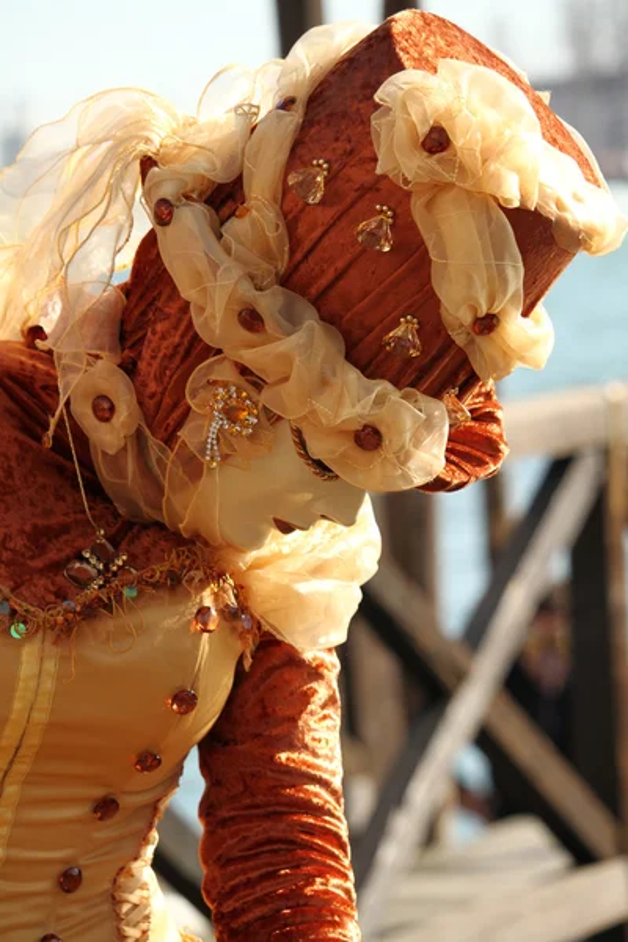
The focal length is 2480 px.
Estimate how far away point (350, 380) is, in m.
2.07
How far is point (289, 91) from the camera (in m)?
2.12
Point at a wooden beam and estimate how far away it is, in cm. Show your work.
Location: (484, 694)
Endpoints: (368, 923), (578, 459)
Apparent size = sqrt((578 - 368)**2 + (923 - 459)**2) = 509 px
Actual size ~ 89.3 cm
Distance from the camera = focal length * actual size / apparent size = 2480 * 89.3 / 509 = 435.1 cm
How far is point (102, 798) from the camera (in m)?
2.25
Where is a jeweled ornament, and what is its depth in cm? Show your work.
Location: (230, 418)
Endpoints: (209, 467), (240, 390)
Apparent size = sqrt((240 - 209)**2 + (467 - 390)**2) = 83 px
Actual size ~ 7.1 cm
Distance from the camera = focal length * actual size / apparent size = 2480 * 7.1 / 83 = 212.1 cm
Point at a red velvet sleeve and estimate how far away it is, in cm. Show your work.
Location: (278, 806)
Endpoints: (275, 639), (278, 941)
Apparent size = sqrt((278 - 275)**2 + (941 - 639)**2) = 302 px
Actual size ~ 27.9 cm
Distance from the camera = focal length * actual size / apparent size = 2480 * 27.9 / 302 = 229.1 cm
